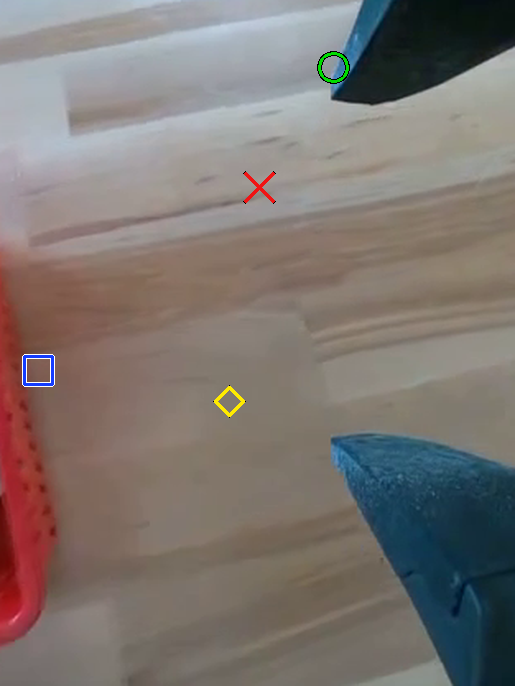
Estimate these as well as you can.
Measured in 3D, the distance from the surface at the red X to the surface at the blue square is 11.1 centimetres.
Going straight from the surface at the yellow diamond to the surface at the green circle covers 15.4 centimetres.
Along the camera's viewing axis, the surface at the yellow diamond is 19.5 centimetres out.
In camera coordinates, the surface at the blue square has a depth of 19.6 centimetres.
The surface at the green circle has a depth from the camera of 23.0 centimetres.
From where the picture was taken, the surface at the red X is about 21.5 centimetres away.
